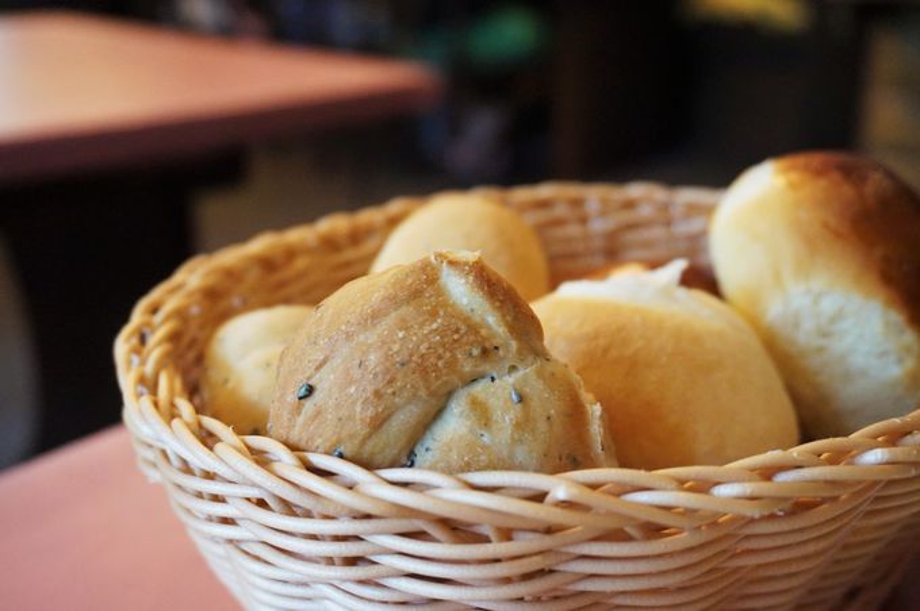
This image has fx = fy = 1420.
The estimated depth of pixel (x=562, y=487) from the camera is 12.1 in.
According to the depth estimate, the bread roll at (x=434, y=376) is 13.1 in from the camera.
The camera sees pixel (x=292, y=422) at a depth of 13.6 in.
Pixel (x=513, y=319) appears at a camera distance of 13.4 in.
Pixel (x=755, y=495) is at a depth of 12.4 in.
